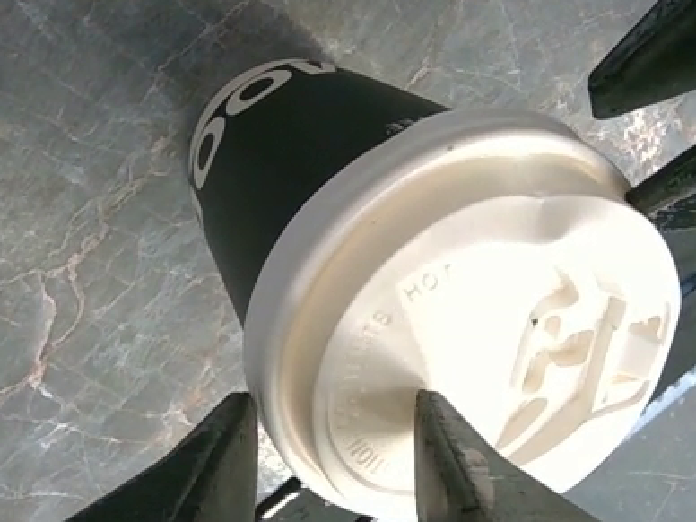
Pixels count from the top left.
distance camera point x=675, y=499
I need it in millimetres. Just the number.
442
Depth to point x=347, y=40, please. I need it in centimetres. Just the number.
23.4
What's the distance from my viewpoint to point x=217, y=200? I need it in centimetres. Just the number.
18.8
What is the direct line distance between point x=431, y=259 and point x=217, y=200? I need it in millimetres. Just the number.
78
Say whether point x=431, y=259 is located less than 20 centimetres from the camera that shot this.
yes
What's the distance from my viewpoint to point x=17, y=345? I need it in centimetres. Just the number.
23.4
